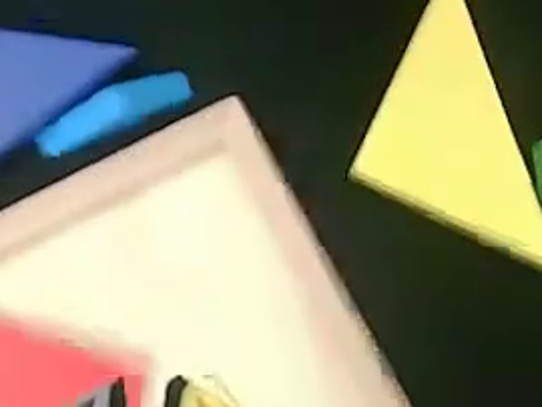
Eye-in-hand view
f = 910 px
measured distance the dark blue triangle at pixel <19, 87> to the surface at <340, 233>: 10.4 cm.
depth at the surface at <388, 71>: 28.3 cm.
the dark blue triangle at pixel <19, 87> distance from lens: 26.1 cm.
the surface at <187, 19> depth from viewpoint: 27.6 cm.
